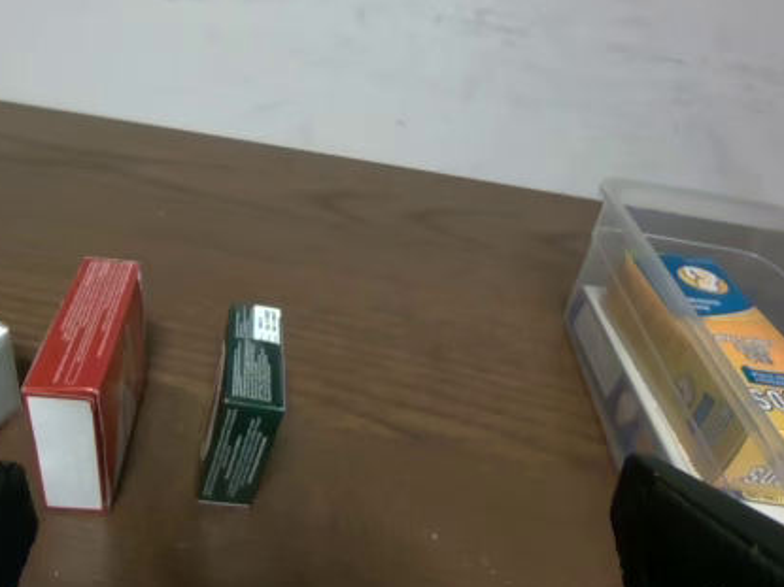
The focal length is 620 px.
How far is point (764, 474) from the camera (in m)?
0.22
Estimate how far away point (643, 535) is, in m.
0.08
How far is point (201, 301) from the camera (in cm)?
39.0
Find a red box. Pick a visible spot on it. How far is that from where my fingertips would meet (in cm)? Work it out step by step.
Where the fingertips would meet: pixel (303, 490), depth ≈ 9.5 cm
Red box: pixel (84, 387), depth ≈ 22.2 cm
Forward = object depth − fingertip depth = 22.2 − 9.5 = 12.7 cm
Right of the fingertips ≈ -8.1 cm
Down from the fingertips ≈ 0.8 cm
Total distance = √(forward² + right² + down²) = √(12.7² + (-8.1)² + 0.8²) = 15.1 cm
